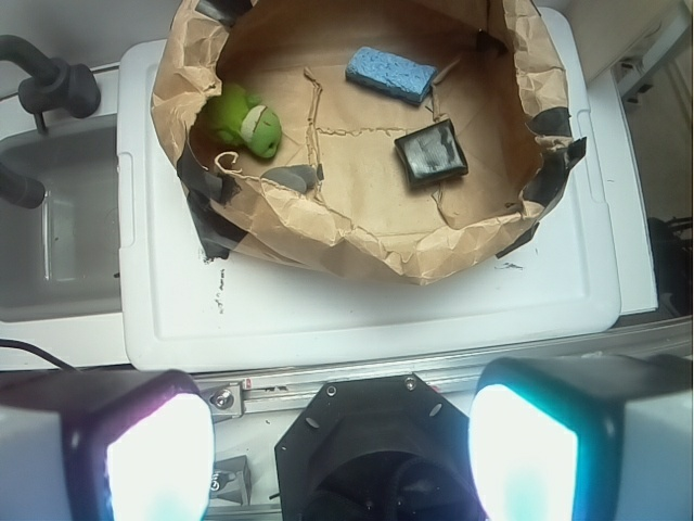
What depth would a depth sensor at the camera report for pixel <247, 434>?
27.5 cm
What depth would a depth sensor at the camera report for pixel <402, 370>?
27.7 cm
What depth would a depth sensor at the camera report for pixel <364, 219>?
29.3 cm
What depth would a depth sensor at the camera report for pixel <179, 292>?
28.6 cm
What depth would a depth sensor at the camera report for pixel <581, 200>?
28.6 cm
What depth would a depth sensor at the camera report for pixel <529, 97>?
19.8 cm
